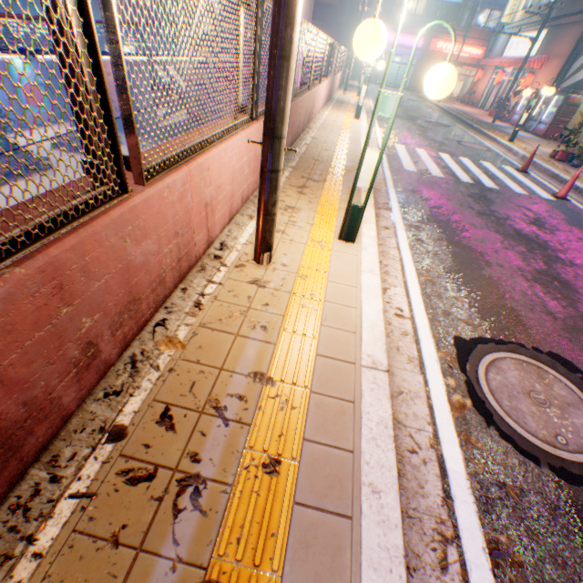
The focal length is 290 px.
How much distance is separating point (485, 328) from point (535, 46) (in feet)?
95.7

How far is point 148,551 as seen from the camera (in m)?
1.36

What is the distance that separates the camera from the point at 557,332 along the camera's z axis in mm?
3420

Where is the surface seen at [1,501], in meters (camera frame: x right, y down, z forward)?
(-1.37, 0.99, 1.37)

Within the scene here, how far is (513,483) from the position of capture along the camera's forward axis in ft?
6.67

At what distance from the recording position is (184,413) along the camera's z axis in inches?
73.6

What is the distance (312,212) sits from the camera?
4.48m

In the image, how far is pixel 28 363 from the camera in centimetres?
135

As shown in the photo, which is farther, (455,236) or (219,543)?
(455,236)

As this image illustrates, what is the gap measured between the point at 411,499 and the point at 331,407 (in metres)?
0.73

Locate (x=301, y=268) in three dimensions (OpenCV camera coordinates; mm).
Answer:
(118, -261, 3277)

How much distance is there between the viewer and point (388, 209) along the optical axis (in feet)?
18.2

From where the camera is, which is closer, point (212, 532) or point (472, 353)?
point (212, 532)

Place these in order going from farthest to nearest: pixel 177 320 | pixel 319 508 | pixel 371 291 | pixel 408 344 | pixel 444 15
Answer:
pixel 444 15, pixel 371 291, pixel 408 344, pixel 177 320, pixel 319 508

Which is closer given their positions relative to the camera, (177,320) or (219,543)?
(219,543)

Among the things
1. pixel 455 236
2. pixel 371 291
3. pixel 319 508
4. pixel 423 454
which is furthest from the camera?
pixel 455 236

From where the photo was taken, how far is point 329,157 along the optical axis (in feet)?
23.2

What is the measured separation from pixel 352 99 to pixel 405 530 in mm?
21100

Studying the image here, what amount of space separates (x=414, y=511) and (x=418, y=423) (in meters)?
0.62

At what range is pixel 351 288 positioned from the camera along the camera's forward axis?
10.3 ft

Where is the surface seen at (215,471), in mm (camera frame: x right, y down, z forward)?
(-429, 1015, 1645)

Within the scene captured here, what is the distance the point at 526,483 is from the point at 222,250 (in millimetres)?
3292

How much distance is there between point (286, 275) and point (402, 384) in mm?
1543
